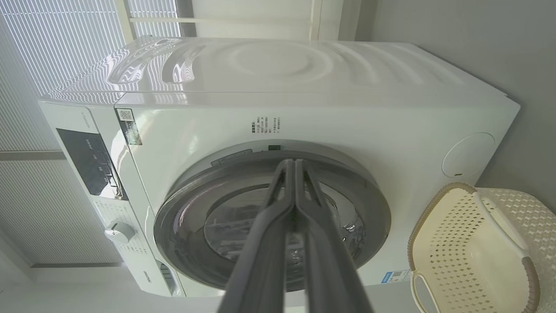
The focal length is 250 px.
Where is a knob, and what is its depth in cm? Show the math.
Location: (118, 231)
Opposite edges: (108, 227), (131, 238)
Span in pixels = sqrt((131 - 108)**2 + (238 - 227)**2) = 25 px
True span ~ 5.3 cm
Depth = focal length * true span / span in pixels = 250 * 5.3 / 25 = 53.0 cm
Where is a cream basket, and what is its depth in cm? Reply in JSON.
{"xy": [498, 257], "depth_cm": 51.9}
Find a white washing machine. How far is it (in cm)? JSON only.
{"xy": [180, 121], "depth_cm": 40.8}
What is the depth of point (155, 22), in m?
1.169
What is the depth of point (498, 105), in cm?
44.0
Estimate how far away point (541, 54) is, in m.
0.432
